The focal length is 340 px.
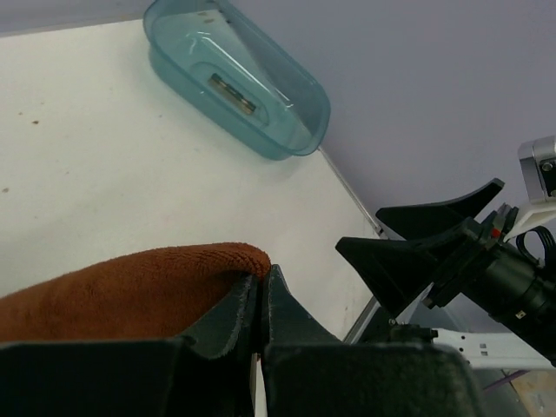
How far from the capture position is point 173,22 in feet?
2.025

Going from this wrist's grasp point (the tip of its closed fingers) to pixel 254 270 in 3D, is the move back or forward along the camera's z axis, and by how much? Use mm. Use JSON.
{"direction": "back", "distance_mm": 19}

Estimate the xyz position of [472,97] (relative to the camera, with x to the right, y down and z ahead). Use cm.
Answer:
(33.0, -19.9, 58.7)

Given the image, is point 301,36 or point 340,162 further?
point 340,162

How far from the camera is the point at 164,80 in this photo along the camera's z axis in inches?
22.46

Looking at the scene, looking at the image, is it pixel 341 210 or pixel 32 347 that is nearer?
pixel 32 347

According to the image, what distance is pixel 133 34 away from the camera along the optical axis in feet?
1.962

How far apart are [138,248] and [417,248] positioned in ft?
1.246

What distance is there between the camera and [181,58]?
0.629 meters

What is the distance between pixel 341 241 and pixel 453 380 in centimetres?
27.8

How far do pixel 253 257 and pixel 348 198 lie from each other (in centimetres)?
65.6

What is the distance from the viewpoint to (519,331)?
261mm

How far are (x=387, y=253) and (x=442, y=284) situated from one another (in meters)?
0.047

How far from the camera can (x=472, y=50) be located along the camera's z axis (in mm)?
554

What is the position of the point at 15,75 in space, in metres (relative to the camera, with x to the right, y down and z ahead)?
(-0.374, -0.190, 0.466)

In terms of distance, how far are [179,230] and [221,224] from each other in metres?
0.073

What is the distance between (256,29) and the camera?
714 millimetres

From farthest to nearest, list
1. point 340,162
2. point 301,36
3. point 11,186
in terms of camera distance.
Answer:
point 340,162
point 301,36
point 11,186

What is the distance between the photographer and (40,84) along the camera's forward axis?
481 millimetres

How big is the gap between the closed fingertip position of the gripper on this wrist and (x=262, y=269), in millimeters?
18

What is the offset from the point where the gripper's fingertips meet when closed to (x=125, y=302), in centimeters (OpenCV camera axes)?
(-6.2, 1.6, 0.2)

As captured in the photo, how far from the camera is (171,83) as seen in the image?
1.850 ft

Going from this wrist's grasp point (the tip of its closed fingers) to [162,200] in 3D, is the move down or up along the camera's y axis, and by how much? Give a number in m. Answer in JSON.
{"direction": "up", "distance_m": 0.042}

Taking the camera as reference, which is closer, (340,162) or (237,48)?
(237,48)

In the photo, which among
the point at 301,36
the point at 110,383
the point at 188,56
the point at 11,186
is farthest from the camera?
the point at 301,36

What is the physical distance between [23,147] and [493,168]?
75.6cm

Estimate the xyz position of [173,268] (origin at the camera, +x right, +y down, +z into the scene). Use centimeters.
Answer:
(-4.6, 2.4, 14.0)
